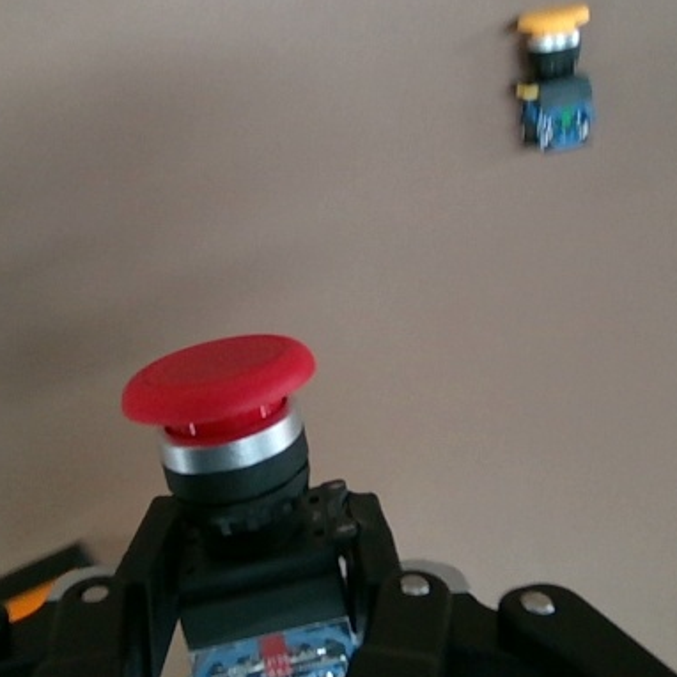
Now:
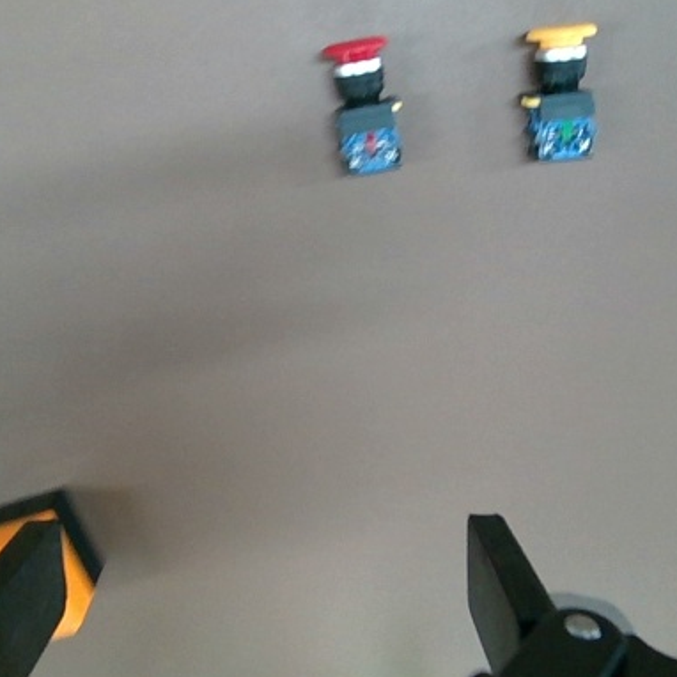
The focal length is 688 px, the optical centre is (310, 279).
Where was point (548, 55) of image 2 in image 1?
[543, 45]
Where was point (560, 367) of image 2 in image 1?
[568, 347]
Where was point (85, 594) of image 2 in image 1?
hidden
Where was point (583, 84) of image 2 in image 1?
[578, 68]
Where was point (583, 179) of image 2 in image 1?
[585, 164]
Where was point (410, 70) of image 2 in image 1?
[400, 69]
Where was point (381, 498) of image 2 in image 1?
[405, 498]
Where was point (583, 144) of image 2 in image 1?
[583, 129]
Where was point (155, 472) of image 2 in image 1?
hidden
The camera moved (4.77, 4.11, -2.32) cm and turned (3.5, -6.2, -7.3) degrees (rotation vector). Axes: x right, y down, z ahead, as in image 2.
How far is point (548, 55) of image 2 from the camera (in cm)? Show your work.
In image 1: (543, 45)
Lens distortion: small
With the camera's turn undone = (543, 45) rotated by (-3.5, 6.2, 7.3) degrees = (651, 118)
Shift in x = 651 − 548 = 103 px
Pixels from centre = 651 − 310 = 341 px
Depth = (focal length × move right − pixels from centre × move ahead) / shift = (688 × 4.77 − 341 × (-2.32)) / 103 = (3281.76 − (-791.12)) / 103 = 4072.88 / 103 = 39.5 cm
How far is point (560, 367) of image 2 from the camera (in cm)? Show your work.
In image 1: (568, 347)
Lens distortion: small
With the camera's turn undone = (568, 347) rotated by (-3.5, 6.2, 7.3) degrees = (645, 433)
Shift in x = 645 − 560 = 85 px
Pixels from centre = 645 − 310 = 335 px
Depth = (focal length × move right − pixels from centre × move ahead) / shift = (688 × 4.77 − 335 × (-2.32)) / 85 = (3281.76 − (-777.2)) / 85 = 4058.96 / 85 = 47.8 cm
